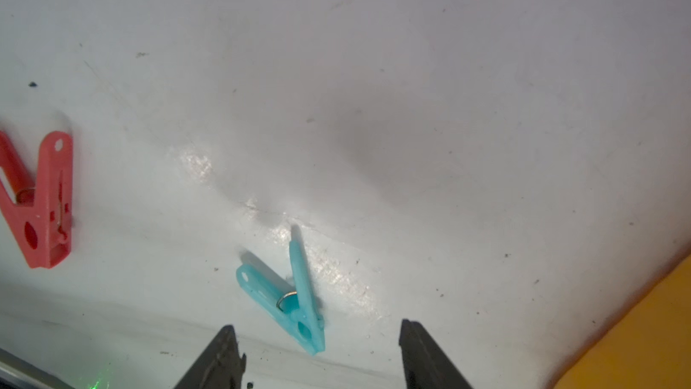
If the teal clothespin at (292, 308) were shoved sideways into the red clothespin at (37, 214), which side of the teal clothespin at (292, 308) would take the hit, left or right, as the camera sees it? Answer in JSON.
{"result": "left"}
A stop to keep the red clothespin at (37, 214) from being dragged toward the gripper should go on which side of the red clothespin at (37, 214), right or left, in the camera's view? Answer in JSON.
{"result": "right"}
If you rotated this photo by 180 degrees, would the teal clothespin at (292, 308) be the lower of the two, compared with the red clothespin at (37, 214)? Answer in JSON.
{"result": "no"}
